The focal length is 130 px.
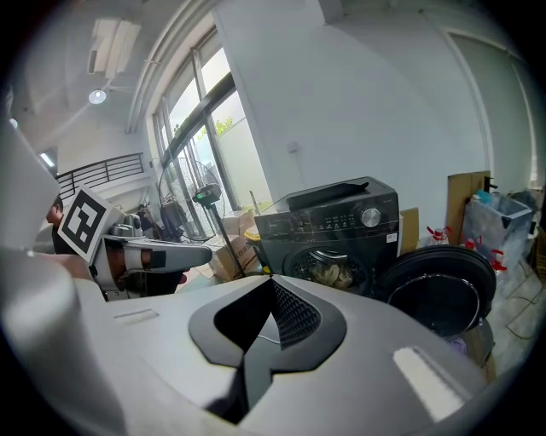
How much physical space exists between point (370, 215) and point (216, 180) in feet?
7.648

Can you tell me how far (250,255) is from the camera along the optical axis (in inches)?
62.90

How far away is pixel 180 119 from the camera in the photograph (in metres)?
2.100

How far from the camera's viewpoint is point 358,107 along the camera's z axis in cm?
71.9

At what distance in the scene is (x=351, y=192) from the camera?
44.1 cm

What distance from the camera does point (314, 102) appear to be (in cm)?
85.7

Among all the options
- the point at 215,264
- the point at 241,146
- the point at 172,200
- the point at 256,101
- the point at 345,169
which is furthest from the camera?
the point at 172,200

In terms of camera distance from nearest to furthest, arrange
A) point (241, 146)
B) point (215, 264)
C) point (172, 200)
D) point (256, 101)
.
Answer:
point (256, 101), point (215, 264), point (241, 146), point (172, 200)

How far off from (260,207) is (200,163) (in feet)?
5.292

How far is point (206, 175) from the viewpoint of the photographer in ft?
7.337

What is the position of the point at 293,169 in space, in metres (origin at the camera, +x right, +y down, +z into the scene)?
(0.192, -0.418, 1.169)

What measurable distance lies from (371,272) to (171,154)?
4086 mm

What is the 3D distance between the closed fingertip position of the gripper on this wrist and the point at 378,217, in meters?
0.409

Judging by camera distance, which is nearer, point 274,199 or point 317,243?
point 317,243

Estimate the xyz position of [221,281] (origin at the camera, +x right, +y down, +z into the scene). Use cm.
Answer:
(-66.0, 85.3, 146.5)

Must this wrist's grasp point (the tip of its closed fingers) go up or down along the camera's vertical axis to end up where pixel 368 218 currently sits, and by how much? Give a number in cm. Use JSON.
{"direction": "up", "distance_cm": 4.0}

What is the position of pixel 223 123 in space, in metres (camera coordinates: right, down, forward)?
(-0.764, -1.412, 1.680)

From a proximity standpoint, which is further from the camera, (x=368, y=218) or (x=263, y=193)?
(x=263, y=193)

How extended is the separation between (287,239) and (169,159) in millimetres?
3883

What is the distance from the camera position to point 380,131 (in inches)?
27.96

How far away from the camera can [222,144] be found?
1.840 metres

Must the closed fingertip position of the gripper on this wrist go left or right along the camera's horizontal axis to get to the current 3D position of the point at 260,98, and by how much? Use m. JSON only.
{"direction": "left", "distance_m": 0.121}

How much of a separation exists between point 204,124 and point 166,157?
1.961 m

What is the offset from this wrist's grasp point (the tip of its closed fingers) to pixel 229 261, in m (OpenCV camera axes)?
(-0.491, 0.482, 1.252)

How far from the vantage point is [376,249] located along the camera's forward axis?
0.384m

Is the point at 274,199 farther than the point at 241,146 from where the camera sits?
No

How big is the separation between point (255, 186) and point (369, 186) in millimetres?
1514
